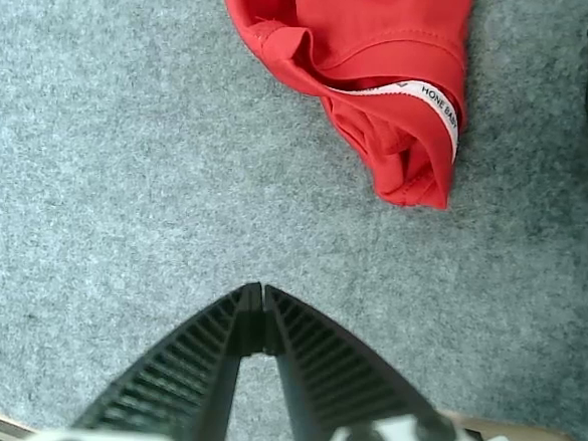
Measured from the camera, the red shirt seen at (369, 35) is 8 in away.
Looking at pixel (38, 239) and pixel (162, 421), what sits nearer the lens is pixel (162, 421).
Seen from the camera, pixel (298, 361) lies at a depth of 4 in.
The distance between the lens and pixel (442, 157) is 8 in.
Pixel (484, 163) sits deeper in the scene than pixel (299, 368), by 6 in.
